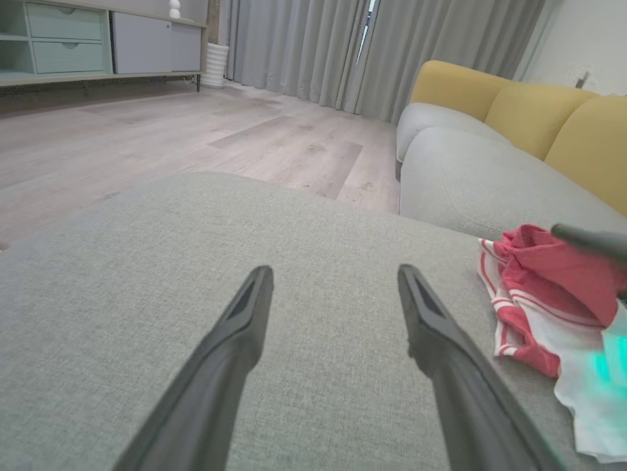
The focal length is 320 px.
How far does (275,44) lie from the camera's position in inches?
133.98

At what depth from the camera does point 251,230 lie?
1.026 feet

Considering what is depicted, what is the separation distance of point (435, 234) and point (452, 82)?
2.525 meters

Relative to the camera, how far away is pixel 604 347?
0.665 ft

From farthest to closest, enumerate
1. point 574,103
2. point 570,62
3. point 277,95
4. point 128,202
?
point 277,95
point 570,62
point 574,103
point 128,202

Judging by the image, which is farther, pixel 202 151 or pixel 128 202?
pixel 202 151

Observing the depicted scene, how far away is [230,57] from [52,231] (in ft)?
12.649

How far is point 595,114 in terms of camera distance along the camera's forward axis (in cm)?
116.3

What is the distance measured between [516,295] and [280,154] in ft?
5.274

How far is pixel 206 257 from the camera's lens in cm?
26.6

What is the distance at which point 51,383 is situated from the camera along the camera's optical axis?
16.0cm

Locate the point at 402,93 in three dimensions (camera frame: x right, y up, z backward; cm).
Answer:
(92.8, 147.9, -332.0)

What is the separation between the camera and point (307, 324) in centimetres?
21.6

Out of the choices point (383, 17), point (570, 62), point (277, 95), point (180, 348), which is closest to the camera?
point (180, 348)

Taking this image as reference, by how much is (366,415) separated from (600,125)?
4.890ft

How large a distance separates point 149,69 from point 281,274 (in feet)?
7.840

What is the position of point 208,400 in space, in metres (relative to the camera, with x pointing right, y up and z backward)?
(-0.022, -0.034, -0.065)

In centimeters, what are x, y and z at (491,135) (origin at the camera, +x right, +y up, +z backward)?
(92.4, 52.0, -161.6)

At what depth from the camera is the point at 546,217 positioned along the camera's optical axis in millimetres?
603

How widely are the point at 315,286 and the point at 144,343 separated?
0.121m

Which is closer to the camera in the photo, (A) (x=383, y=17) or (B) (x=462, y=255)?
(B) (x=462, y=255)

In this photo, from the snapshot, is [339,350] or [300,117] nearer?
[339,350]

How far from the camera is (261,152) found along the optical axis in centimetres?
171.4
